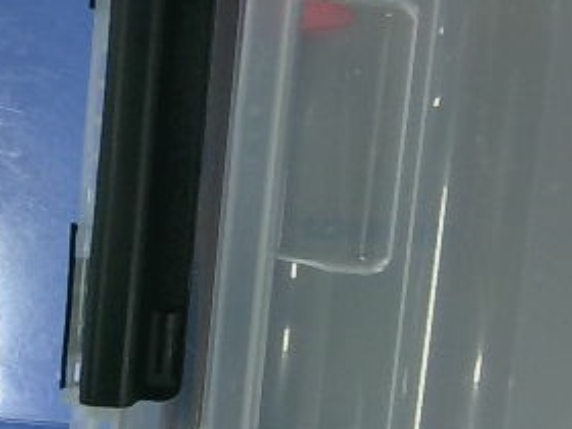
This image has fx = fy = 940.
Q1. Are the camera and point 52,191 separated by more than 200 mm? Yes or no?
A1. Yes.

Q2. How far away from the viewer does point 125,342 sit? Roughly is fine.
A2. Its depth is about 29 cm.

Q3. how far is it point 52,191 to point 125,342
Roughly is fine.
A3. Approximately 19 cm.

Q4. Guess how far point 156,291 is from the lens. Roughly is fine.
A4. 30 cm or so.

